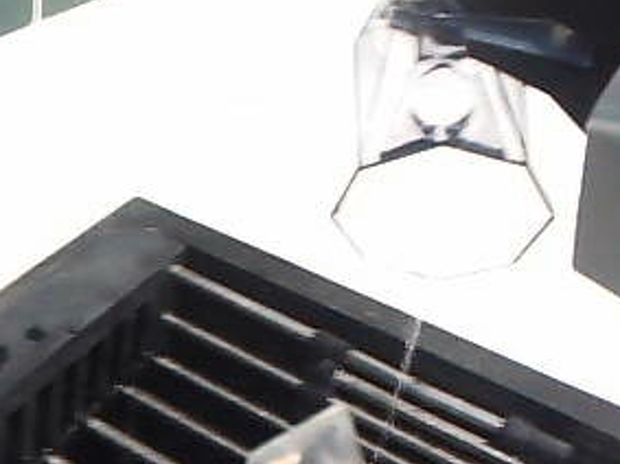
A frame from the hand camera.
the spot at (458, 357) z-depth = 50.3 cm
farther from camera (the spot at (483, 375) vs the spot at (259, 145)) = the spot at (259, 145)
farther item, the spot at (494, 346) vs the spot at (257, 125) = the spot at (257, 125)
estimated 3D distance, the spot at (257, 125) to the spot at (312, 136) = 3.8 cm
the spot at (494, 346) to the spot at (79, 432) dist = 21.6 cm
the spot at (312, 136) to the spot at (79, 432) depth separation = 18.3 cm
